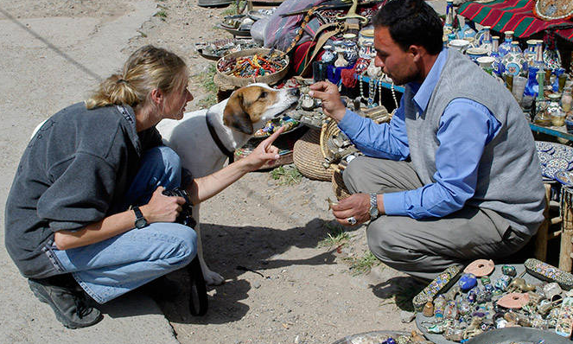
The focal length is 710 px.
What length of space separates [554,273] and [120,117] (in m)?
2.16

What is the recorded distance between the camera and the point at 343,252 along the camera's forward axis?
4.49 metres

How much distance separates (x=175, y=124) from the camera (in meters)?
4.23

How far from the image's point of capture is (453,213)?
3.45 m

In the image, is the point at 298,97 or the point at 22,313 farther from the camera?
the point at 298,97

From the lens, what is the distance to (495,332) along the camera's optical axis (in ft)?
9.34

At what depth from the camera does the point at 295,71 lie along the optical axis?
6.54 metres

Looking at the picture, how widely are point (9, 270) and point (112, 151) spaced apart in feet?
4.98

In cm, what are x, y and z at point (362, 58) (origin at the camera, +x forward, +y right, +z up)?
(597, 64, 96)

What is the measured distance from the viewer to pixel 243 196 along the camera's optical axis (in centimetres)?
543

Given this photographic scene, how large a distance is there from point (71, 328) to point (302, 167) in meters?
2.25

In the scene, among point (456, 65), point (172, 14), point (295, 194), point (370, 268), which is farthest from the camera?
point (172, 14)

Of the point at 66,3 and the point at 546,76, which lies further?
the point at 66,3

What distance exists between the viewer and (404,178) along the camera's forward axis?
155 inches

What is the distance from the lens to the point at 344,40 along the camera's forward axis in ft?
20.6

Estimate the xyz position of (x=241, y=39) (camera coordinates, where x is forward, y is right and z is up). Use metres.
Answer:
(7.97, -0.50, 1.48)

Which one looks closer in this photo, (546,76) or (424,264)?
(424,264)

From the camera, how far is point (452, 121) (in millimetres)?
3191

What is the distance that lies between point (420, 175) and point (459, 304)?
0.74 metres

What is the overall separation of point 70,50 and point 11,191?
219 inches

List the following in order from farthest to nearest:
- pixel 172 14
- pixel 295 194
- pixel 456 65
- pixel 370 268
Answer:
pixel 172 14, pixel 295 194, pixel 370 268, pixel 456 65

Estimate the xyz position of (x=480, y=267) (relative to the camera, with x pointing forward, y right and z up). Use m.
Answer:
(3.44, 0.95, -0.46)

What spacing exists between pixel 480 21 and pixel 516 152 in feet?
12.4
